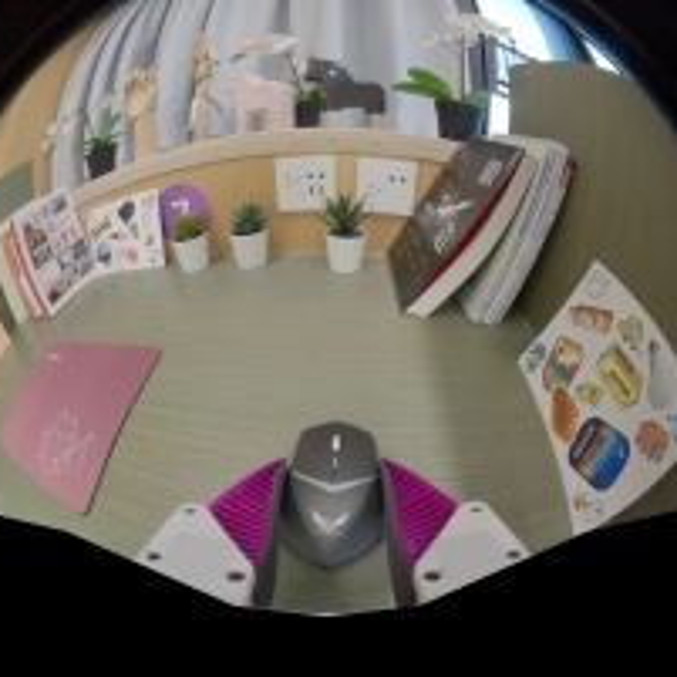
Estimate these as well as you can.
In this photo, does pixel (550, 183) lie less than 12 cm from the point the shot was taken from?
no
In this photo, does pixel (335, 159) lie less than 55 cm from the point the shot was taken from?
yes
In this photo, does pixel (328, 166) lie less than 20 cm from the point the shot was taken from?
no
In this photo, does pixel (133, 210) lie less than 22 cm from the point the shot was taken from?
no
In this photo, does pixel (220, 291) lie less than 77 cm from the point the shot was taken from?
yes
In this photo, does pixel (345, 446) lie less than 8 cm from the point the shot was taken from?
no
